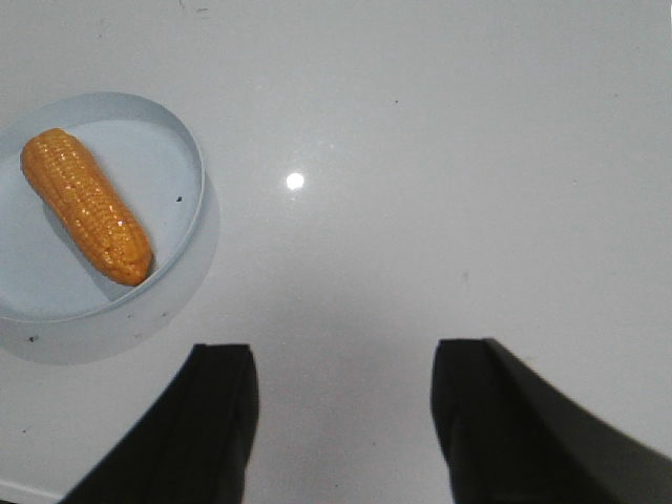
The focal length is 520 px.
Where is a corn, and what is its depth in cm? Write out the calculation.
Pixel: (59, 167)
Edges: (35, 136), (144, 278)
Apparent size = √((144 − 35)² + (278 − 136)²) = 179 px
Actual size ≈ 12.7 cm
Depth = focal length × actual size / apparent size = 520 × 12.7 / 179 = 36.9 cm
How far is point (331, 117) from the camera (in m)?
0.405
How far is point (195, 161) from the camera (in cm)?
38.6
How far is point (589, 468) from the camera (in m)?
0.069
